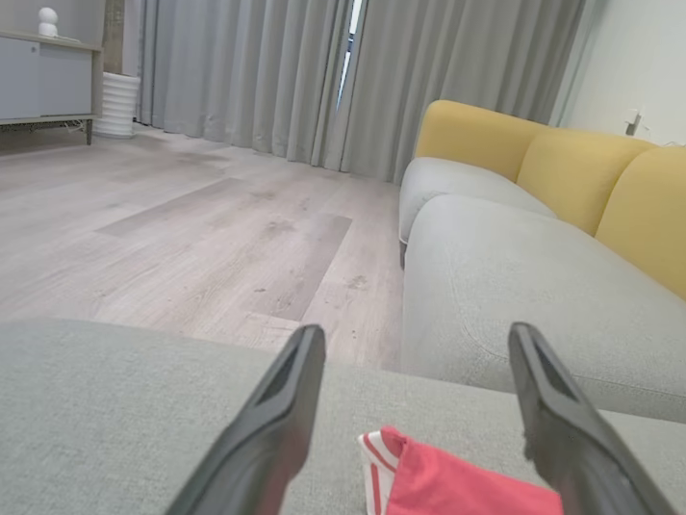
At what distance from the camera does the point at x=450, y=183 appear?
Approximately 1.79 meters.

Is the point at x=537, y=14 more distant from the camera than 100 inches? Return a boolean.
True

